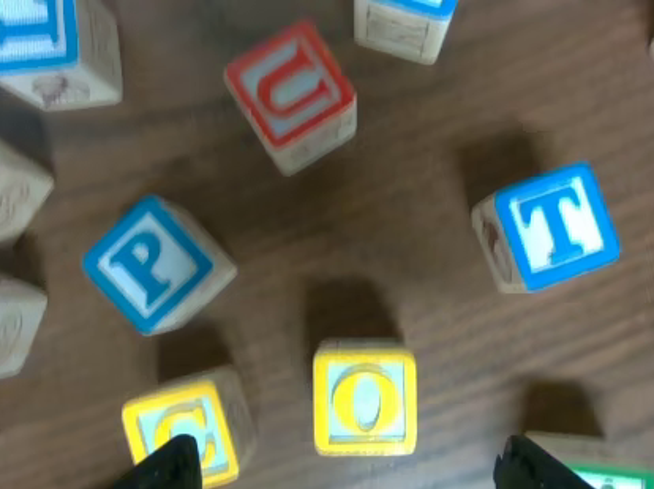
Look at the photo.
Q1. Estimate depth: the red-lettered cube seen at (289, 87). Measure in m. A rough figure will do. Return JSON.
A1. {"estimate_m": 0.15}

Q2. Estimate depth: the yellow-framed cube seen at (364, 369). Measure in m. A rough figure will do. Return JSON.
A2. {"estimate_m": 0.15}

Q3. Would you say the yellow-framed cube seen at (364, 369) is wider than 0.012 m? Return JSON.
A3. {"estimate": true}

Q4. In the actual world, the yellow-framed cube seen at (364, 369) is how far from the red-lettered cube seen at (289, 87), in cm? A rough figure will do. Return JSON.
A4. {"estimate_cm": 9}

